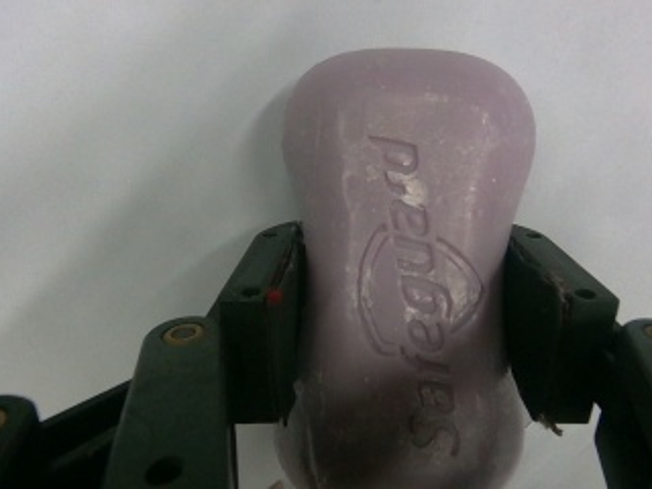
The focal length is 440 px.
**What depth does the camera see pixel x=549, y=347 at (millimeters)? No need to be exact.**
around 70 mm

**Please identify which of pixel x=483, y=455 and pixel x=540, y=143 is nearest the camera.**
pixel x=483, y=455

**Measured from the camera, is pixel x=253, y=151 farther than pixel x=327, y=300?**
yes

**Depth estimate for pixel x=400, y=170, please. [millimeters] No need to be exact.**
around 79 mm

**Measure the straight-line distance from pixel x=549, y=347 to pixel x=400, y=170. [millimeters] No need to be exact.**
around 39 mm

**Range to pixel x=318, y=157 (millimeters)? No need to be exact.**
around 83 mm

